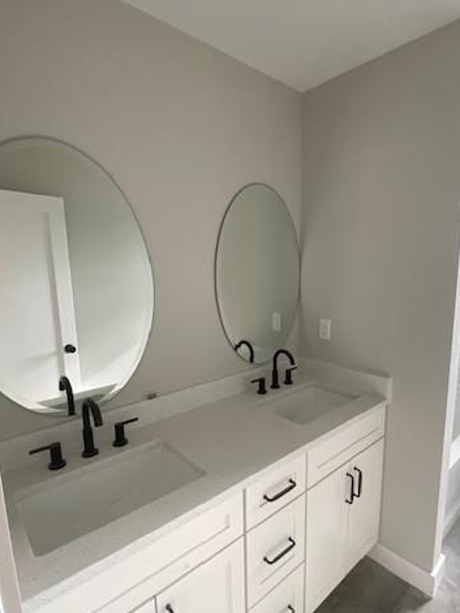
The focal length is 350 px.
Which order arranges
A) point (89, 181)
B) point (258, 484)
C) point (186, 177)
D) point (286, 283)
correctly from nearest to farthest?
point (258, 484) → point (89, 181) → point (186, 177) → point (286, 283)

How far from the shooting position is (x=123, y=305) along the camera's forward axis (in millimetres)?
1363

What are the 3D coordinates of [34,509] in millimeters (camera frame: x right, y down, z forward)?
(-570, 600, 1025)

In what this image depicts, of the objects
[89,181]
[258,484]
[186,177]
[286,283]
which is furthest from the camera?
[286,283]

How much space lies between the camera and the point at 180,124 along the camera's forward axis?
1463mm

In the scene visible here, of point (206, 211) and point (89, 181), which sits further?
point (206, 211)

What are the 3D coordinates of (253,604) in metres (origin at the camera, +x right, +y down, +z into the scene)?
(0.08, 1.00, 1.09)

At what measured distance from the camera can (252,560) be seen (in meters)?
1.07

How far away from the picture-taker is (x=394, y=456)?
5.19 ft

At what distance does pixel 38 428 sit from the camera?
1.19m

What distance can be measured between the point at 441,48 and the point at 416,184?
49 centimetres

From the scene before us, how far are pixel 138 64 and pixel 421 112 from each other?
3.67 ft

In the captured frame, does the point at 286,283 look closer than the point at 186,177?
No

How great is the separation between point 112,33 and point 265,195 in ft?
2.80

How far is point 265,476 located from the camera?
1.07 meters

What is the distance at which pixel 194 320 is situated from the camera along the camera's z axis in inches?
61.4

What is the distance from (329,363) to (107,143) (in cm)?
142

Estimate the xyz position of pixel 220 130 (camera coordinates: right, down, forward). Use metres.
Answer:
(-0.03, -0.78, 1.59)

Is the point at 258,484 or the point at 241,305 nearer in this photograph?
the point at 258,484

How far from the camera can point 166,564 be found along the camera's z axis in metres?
0.87

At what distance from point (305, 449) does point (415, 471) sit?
725 mm

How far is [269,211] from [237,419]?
41.4 inches

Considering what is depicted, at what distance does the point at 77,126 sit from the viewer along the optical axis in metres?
1.23
